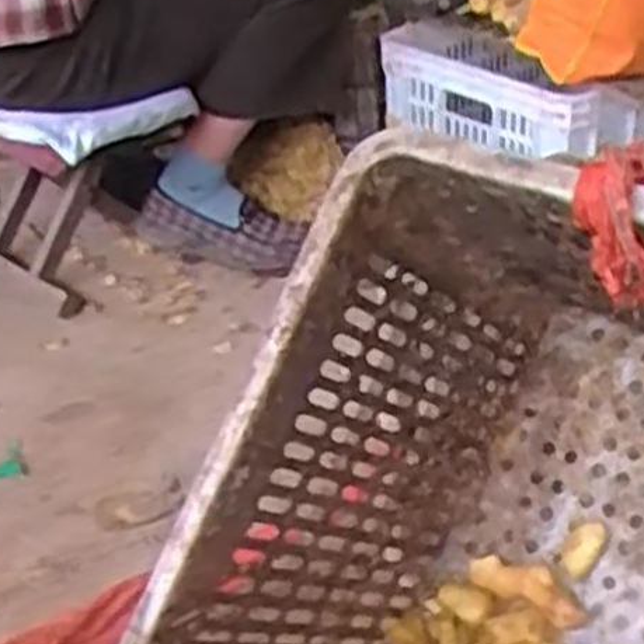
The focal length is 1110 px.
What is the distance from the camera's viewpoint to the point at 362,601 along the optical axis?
2.338 feet

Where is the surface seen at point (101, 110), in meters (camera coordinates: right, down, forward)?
(-0.247, -0.239, 1.321)

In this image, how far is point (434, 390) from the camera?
690 mm

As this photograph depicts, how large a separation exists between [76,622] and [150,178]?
711 millimetres

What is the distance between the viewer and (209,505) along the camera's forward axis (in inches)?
22.52

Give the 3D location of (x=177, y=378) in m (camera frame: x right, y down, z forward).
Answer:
(-0.176, 0.070, 1.389)

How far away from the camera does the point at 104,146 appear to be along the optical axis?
1337mm

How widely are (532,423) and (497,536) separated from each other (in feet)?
0.27

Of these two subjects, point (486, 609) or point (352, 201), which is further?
point (486, 609)

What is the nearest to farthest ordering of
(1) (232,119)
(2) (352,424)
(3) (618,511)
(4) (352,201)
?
1. (4) (352,201)
2. (2) (352,424)
3. (3) (618,511)
4. (1) (232,119)

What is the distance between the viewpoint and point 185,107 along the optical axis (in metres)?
1.38

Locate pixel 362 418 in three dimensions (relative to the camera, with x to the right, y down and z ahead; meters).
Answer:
(0.024, 0.056, 0.642)

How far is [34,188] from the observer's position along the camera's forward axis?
5.041 ft

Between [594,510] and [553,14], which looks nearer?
[594,510]

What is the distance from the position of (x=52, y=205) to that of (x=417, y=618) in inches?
39.05

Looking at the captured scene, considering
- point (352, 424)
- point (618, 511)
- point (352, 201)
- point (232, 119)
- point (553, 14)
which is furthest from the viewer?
point (232, 119)

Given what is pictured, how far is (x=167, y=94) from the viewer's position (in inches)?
53.29

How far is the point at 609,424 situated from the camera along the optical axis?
0.73 m

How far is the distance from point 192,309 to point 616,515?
34.73 inches

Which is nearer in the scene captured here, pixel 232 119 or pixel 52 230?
pixel 232 119

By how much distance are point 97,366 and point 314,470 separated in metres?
0.83

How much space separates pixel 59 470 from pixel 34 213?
18.93 inches

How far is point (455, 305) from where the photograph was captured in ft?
2.19
